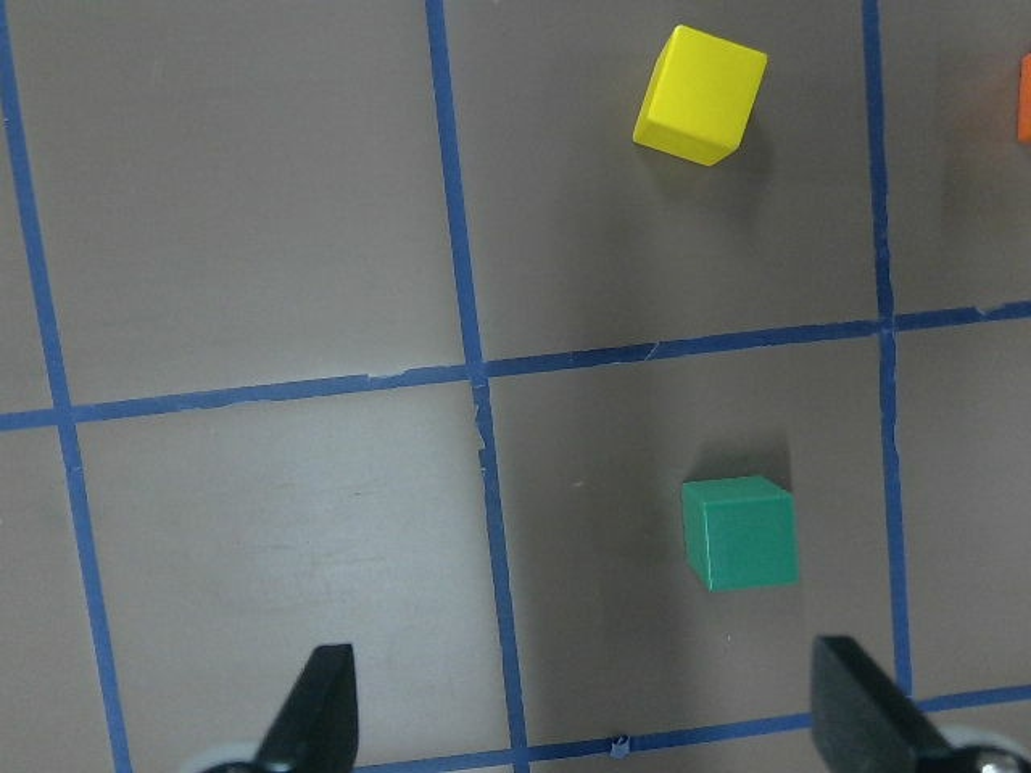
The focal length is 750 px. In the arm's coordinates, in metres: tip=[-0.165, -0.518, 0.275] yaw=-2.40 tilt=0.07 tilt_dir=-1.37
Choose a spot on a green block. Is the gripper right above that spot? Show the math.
Green block: at (738, 519)
Going straight down, the gripper lands at: (528, 461)
Gap right in the picture ≈ 0.109 m
Gap up in the picture ≈ -0.026 m
Picture right, in the arm's axes = (cos(yaw), sin(yaw)) = (cos(-2.40), sin(-2.40)) = (-0.737, -0.675)
Picture up, in the arm's axes = (-sin(yaw), cos(yaw)) = (0.675, -0.737)
Move = gap right * picture right + gap up * picture up = 0.109 * (-0.737, -0.675) + (-0.026) * (0.675, -0.737) = (-0.098, -0.054) m
New position = tip + move = (-0.165, -0.518) + (-0.098, -0.054) = (-0.263, -0.572) m
Distance to move = sqrt((-0.098)^2 + (-0.054)^2) = 0.112 m
Lined up (within 0.02 m)? 0.112 >= 0.02, so no
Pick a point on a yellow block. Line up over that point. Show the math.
Yellow block: at (706, 79)
Going straight down, the gripper lands at: (528, 461)
Gap right in the picture ≈ 0.090 m
Gap up in the picture ≈ 0.199 m
Picture right, in the arm's axes = (cos(yaw), sin(yaw)) = (cos(-2.40), sin(-2.40)) = (-0.737, -0.675)
Picture up, in the arm's axes = (-sin(yaw), cos(yaw)) = (0.675, -0.737)
Move = gap right * picture right + gap up * picture up = 0.090 * (-0.737, -0.675) + 0.199 * (0.675, -0.737) = (0.068, -0.207) m
New position = tip + move = (-0.165, -0.518) + (0.068, -0.207) = (-0.097, -0.725) m
Distance to move = sqrt(0.068^2 + (-0.207)^2) = 0.218 m
Lined up before moving (within 0.02 m)? 0.218 >= 0.02, so no
